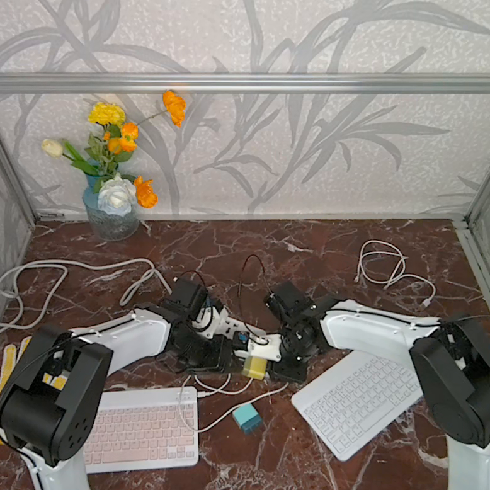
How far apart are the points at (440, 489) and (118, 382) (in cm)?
62.8
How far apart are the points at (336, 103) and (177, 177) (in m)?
0.424
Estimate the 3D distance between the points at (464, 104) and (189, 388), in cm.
85.8
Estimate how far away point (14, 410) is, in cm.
49.9
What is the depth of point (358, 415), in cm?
89.3
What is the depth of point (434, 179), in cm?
119.3
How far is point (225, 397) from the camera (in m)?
0.921
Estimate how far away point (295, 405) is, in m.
0.907
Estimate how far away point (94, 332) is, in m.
0.560
